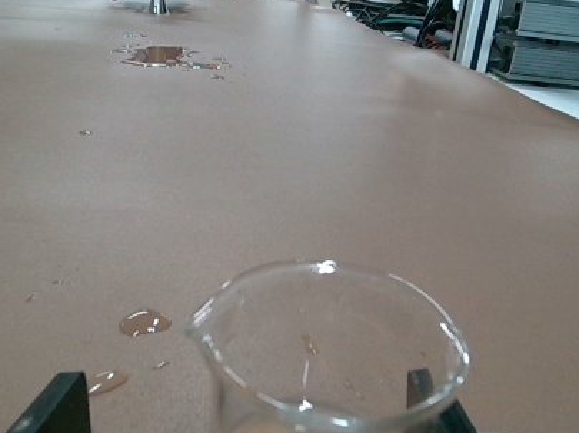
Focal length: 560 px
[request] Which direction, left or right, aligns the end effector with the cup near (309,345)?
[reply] right
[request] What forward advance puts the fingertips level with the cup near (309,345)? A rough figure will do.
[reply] 1 in
